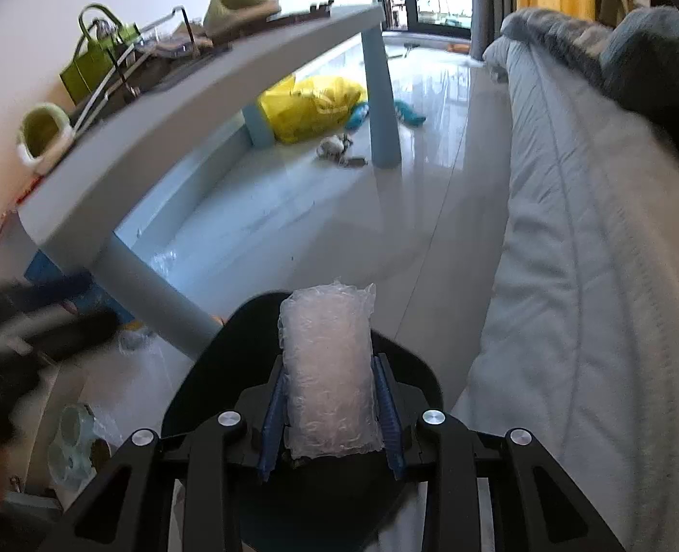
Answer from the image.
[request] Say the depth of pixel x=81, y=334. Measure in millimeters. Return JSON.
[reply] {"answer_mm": 82}
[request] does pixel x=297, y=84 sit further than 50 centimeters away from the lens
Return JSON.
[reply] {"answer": true}
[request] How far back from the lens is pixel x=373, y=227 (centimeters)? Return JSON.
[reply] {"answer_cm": 67.7}
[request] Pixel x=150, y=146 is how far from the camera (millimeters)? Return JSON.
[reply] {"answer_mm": 190}
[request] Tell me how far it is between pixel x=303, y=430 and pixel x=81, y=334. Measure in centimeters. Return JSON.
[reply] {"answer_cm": 9.5}
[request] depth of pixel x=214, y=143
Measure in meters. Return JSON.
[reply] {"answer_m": 0.824}
